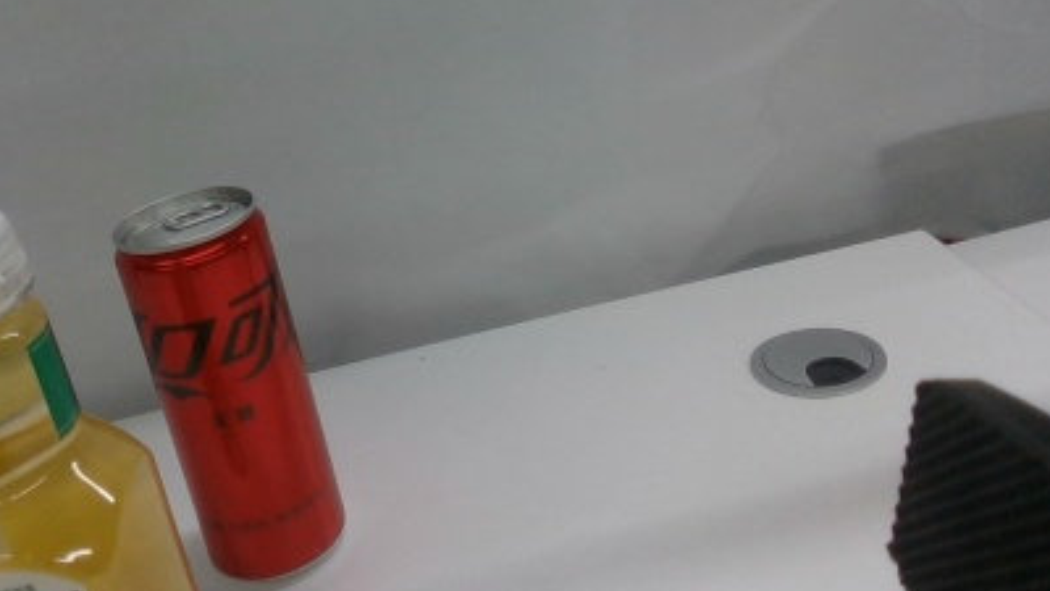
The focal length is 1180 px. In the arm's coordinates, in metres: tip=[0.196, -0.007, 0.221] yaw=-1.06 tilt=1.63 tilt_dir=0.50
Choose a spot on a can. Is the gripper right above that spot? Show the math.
Can: at (232, 379)
Where the gripper would land: below the picture
Error right in the picture ≈ -0.084 m
Error up in the picture ≈ 0.284 m
Picture right, in the arm's axes = (cos(yaw), sin(yaw)) = (cos(-1.06), sin(-1.06)) = (0.489, -0.872)
Picture up, in the arm's axes = (-sin(yaw), cos(yaw)) = (0.872, 0.489)
Move = error right × picture right + error up × picture up = -0.084 × (0.489, -0.872) + 0.284 × (0.872, 0.489) = (0.207, 0.212) m
Target = tip + move = (0.196, -0.007) + (0.207, 0.212) = (0.403, 0.205) m
Length of the move = √(0.207² + 0.212²) = 0.296 m
Lined up (within 0.02 m)? 0.296 ≥ 0.02, so no
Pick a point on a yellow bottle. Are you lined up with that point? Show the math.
Yellow bottle: at (27, 476)
Where the gripper would land: below the picture
Error right in the picture ≈ -0.107 m
Error up in the picture ≈ 0.151 m
Picture right, in the arm's axes = (cos(yaw), sin(yaw)) = (cos(-1.06), sin(-1.06)) = (0.489, -0.872)
Picture up, in the arm's axes = (-sin(yaw), cos(yaw)) = (0.872, 0.489)
Move = error right × picture right + error up × picture up = -0.107 × (0.489, -0.872) + 0.151 × (0.872, 0.489) = (0.079, 0.167) m
Target = tip + move = (0.196, -0.007) + (0.079, 0.167) = (0.275, 0.160) m
Length of the move = √(0.079² + 0.167²) = 0.185 m
Lined up (within 0.02 m)? 0.185 ≥ 0.02, so no
